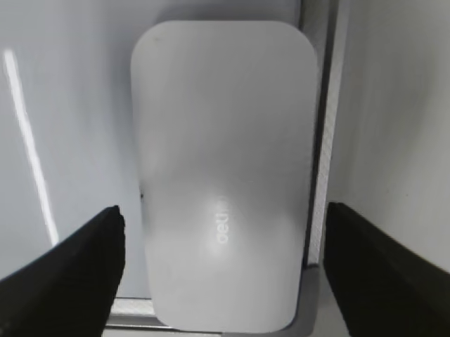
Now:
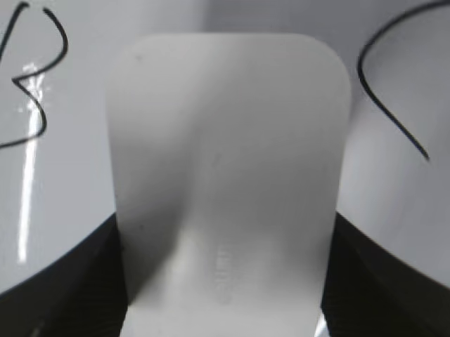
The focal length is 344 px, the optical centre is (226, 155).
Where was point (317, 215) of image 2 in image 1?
moved
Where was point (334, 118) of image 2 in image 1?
moved
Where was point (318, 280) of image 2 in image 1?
moved
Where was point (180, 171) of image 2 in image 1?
out of view
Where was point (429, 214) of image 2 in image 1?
out of view
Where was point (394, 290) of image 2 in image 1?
on the gripper
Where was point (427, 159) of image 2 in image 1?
out of view
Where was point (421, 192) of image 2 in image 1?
out of view
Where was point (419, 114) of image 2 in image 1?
out of view
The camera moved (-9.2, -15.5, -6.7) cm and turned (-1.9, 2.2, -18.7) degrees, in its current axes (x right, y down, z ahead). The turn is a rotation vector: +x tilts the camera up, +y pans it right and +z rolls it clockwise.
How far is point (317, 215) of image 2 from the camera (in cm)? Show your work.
Same point in image 1: it moved, so can't triangulate
Depth ~ 9.6 cm
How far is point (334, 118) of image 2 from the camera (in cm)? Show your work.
Same point in image 1: it moved, so can't triangulate
Depth ~ 8.9 cm
